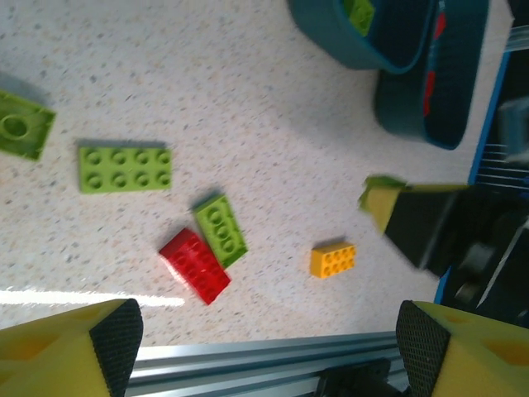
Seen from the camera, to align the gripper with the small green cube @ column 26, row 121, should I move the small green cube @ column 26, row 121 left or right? right
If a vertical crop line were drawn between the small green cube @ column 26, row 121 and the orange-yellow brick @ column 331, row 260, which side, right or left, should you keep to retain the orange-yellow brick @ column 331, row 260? right
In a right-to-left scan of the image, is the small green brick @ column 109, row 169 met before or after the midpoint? after
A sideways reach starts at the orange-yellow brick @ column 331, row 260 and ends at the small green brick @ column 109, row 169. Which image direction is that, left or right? left
